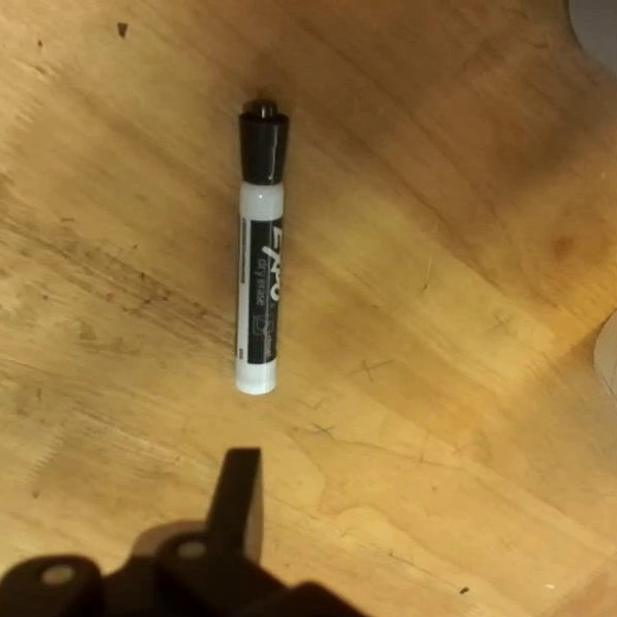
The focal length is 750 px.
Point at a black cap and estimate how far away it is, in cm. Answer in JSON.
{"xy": [264, 126], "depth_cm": 26.5}
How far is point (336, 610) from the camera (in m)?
0.09
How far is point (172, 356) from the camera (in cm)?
33.0
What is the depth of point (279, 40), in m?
0.27
